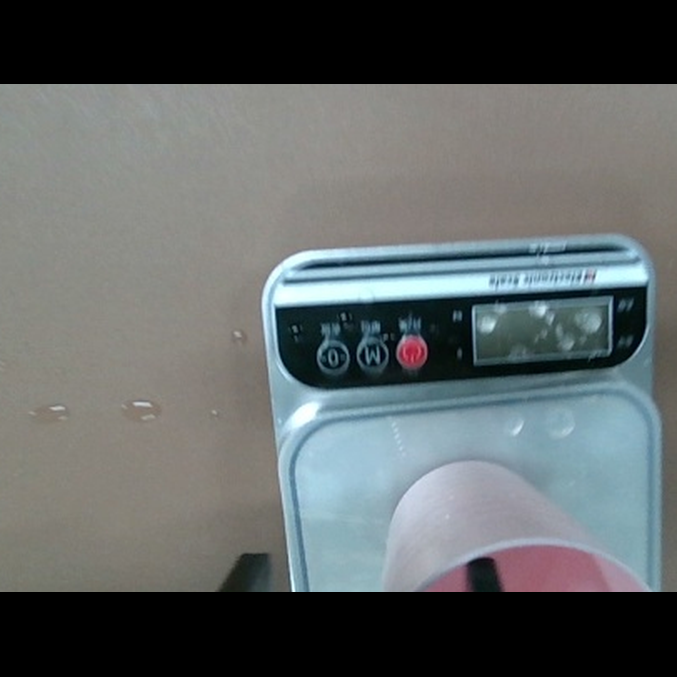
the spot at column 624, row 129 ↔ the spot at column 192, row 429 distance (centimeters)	21.0
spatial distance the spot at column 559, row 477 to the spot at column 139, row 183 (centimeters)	19.2
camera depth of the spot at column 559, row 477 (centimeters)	23.7
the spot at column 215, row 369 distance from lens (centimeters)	26.4
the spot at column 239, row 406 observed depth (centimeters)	26.7
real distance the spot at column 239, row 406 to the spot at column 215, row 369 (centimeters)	1.8
